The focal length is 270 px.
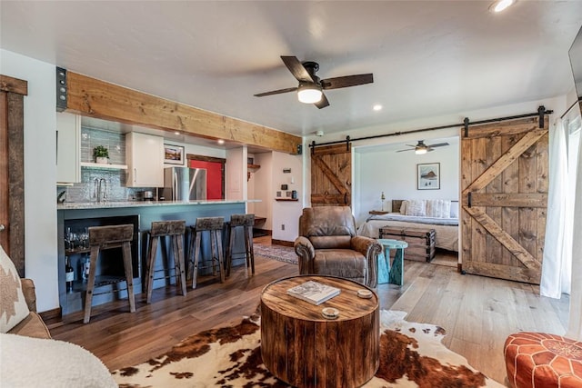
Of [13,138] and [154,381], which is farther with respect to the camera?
[13,138]

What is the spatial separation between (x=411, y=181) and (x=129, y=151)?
262 inches

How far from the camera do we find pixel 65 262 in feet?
9.07

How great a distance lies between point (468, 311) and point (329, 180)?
3334 mm

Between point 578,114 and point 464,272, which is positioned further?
point 464,272

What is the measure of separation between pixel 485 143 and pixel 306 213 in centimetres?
284

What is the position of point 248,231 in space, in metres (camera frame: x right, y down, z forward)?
(-0.64, 0.57, 4.06)

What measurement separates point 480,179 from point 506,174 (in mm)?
301

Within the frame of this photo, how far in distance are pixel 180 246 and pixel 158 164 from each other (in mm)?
2783

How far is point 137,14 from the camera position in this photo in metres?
1.82

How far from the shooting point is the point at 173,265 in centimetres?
357

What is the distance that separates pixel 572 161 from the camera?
317cm

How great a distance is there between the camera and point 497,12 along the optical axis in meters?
1.80

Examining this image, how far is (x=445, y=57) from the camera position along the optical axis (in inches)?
95.8

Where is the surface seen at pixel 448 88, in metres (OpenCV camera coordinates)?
(1.86, -1.24, 3.16)

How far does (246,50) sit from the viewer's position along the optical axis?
7.54ft

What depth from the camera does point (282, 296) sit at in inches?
76.4

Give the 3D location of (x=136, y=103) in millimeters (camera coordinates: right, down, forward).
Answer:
(-1841, -1086, 3199)

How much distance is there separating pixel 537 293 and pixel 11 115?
5.83 metres

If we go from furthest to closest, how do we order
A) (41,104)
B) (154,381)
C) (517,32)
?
(41,104) → (517,32) → (154,381)

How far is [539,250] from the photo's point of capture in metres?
3.56

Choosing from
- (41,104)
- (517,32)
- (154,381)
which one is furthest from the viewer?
(41,104)
